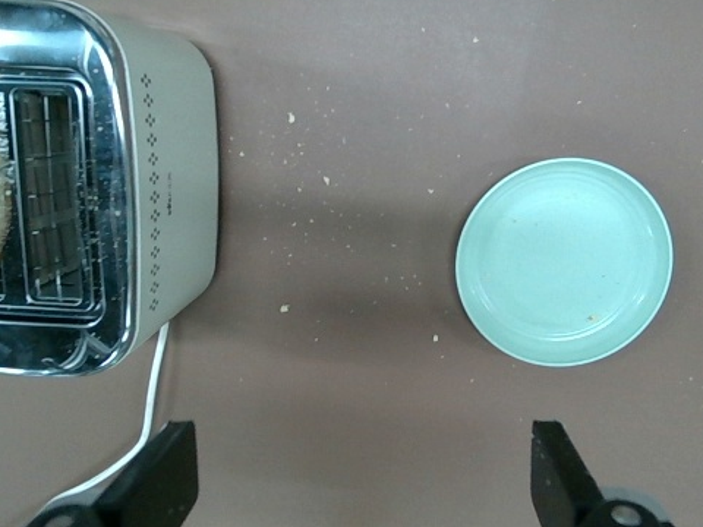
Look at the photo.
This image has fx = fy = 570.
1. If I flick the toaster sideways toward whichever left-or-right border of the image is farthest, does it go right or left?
right
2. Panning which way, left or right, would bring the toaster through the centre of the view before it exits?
left
